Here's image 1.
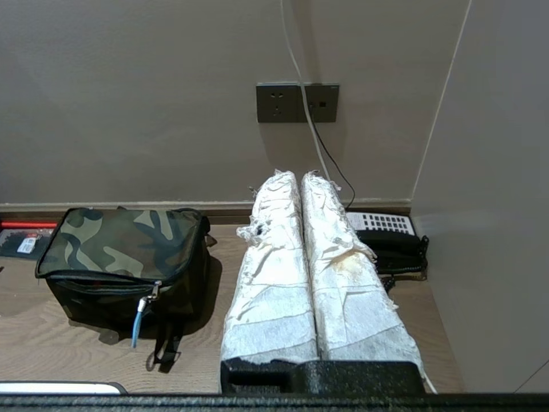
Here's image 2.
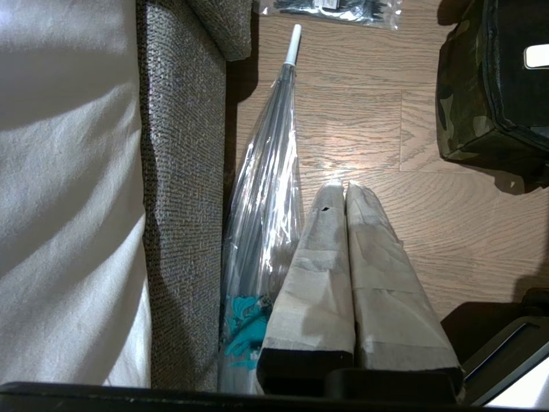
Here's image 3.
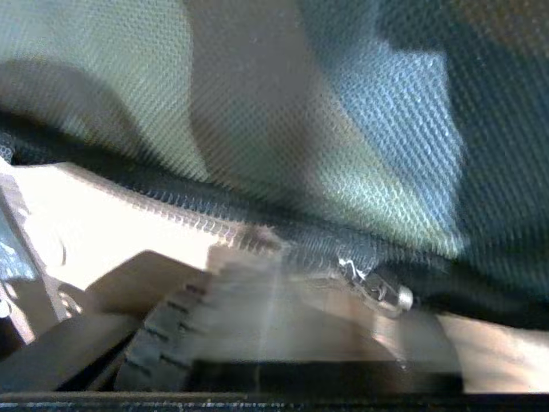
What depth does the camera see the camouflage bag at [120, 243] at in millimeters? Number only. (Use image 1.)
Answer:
765
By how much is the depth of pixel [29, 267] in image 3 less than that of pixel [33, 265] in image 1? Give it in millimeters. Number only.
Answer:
412
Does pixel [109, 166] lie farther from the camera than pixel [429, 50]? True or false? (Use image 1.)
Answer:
True
